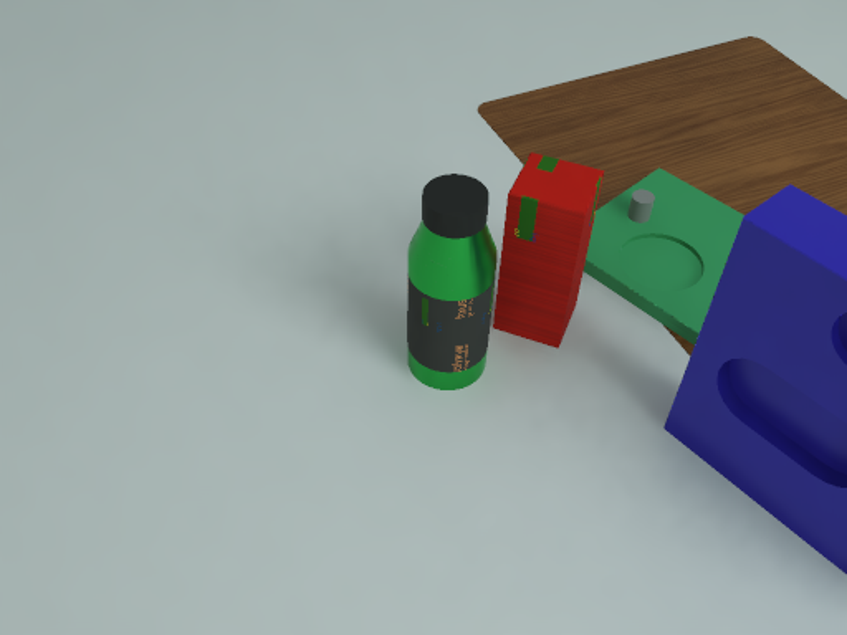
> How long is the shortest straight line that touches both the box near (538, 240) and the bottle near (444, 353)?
0.013 m
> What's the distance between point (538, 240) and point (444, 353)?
0.073 m
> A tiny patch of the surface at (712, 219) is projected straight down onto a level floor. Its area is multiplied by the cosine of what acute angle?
0°
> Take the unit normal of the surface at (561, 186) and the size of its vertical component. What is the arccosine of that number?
0°
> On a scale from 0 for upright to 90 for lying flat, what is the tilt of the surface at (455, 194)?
90°
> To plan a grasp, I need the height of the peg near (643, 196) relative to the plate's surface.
0.015 m
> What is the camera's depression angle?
47°
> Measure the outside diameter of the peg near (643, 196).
0.014 m
